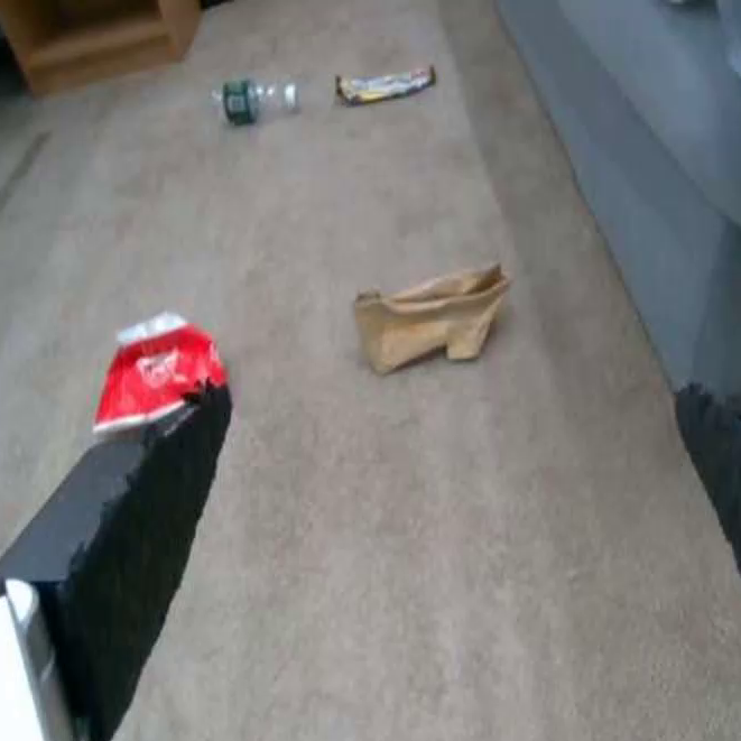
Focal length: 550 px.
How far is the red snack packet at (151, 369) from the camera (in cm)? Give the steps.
Real span: about 14.2 cm
Edge pixels: (103, 392), (213, 342)
Apparent span = sqrt((213 - 103)^2 + (392 - 342)^2) = 121 px
Depth = focal length * real span / apparent span = 550 * 14.2 / 121 = 64.5 cm
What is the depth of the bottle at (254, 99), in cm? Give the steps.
Real span: about 15.9 cm
Edge pixels: (218, 106), (297, 93)
Apparent span = sqrt((297 - 218)^2 + (106 - 93)^2) = 80 px
Depth = focal length * real span / apparent span = 550 * 15.9 / 80 = 109.3 cm
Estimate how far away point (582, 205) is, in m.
0.795
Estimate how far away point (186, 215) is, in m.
0.958
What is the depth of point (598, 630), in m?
0.461
